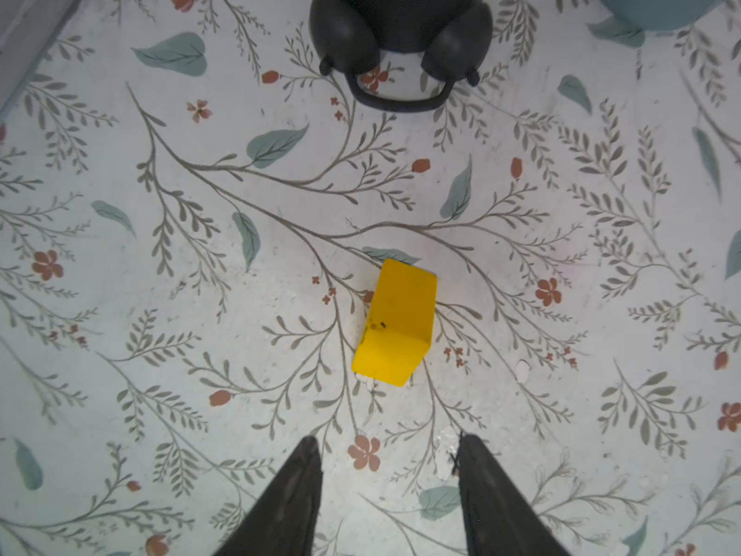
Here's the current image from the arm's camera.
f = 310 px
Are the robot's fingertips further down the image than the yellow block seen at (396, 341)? yes
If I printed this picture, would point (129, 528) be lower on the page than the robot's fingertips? yes
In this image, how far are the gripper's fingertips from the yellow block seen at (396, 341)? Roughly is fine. approximately 5 cm
